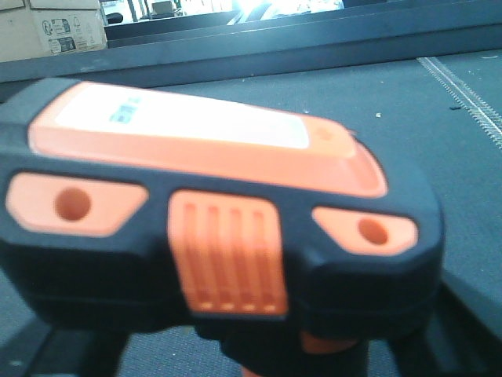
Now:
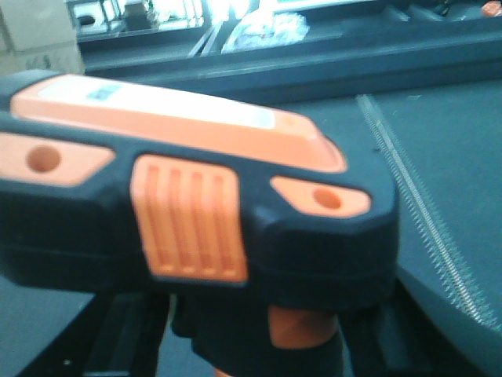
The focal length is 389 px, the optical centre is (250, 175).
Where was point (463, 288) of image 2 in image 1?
out of view
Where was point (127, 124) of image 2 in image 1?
moved
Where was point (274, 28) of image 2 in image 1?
[310, 7]
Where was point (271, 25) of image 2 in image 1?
[307, 5]
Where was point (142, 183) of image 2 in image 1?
moved
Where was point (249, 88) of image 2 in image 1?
[290, 49]
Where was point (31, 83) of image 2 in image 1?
moved
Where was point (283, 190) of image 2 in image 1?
moved
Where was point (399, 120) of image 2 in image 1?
[477, 79]
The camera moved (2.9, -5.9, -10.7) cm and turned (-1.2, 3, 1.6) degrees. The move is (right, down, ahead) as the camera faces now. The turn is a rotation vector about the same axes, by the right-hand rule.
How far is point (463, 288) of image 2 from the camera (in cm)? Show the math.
Match in image 1: out of view, so can't triangulate
Estimated depth ≈ 37.4 cm
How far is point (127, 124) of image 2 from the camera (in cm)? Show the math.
Match in image 1: it moved, so can't triangulate
Estimated depth ≈ 8.1 cm
